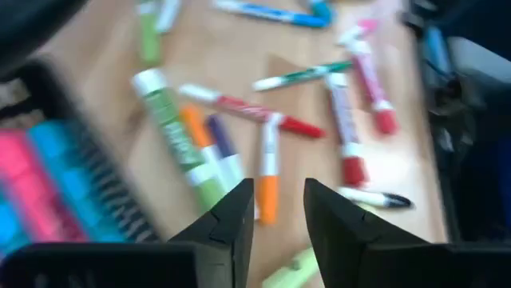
> Bucketing x into two bins where bin 0 is the left half, which does the pink marker @ <359, 48> fall in, column 1 or column 0?
A: column 0 B: column 1
B: column 1
> After exchanging the positions of the orange marker @ <268, 185> and the pink marker @ <359, 48>, would the camera see the pink marker @ <359, 48> as the more distant of the two?
A: yes B: no
B: no
> Is the pink marker @ <359, 48>'s pixel column index in the image higher than the orange marker @ <268, 185>'s?
A: no B: yes
B: yes
